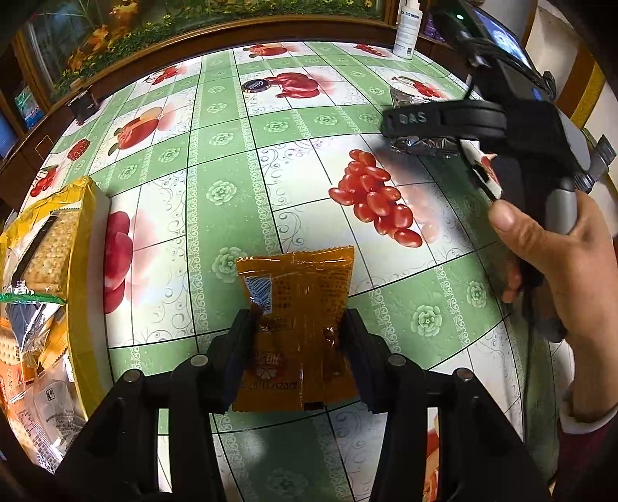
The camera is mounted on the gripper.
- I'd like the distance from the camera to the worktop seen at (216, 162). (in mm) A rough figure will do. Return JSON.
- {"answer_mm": 177}
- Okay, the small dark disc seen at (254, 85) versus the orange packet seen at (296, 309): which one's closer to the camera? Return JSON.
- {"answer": "orange packet"}
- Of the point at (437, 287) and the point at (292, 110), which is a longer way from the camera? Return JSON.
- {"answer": "point at (292, 110)"}
